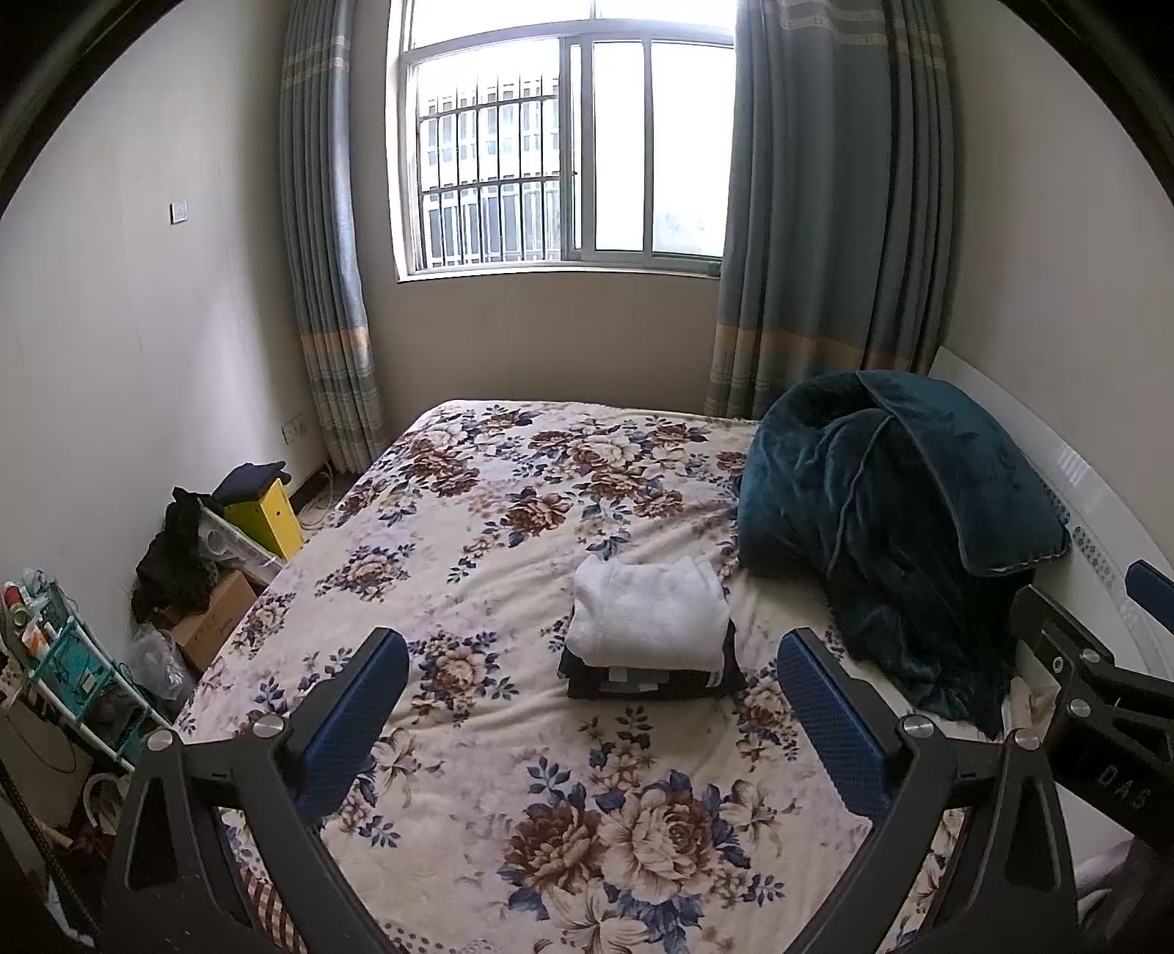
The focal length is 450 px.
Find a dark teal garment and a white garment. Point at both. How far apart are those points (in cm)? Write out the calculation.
Dark teal garment: at (882, 481), depth ≈ 85.8 cm
White garment: at (637, 614), depth ≈ 66.8 cm
Gap in the image plane ≈ 61.6 cm
Depth gap = 85.8 − 66.8 = 19.0 cm
Distance = √(gap in the image plane² + depth gap²) = √(61.6² + 19.0²) = 64.5 cm
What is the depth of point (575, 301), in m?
1.65
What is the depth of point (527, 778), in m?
0.54
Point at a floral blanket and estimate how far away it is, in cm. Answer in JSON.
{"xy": [511, 816], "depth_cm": 48.5}
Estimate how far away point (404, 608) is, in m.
0.79
